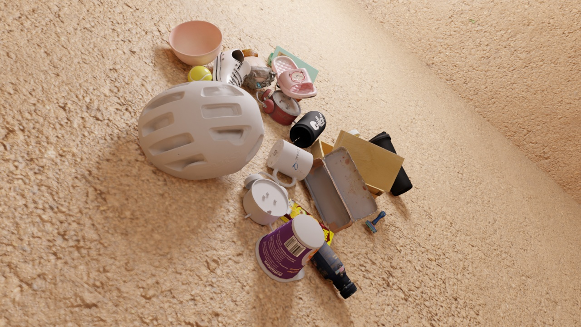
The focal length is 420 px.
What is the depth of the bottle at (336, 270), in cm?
98.9
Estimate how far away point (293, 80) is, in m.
1.31
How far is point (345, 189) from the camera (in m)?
1.11
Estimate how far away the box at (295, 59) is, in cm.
152.9
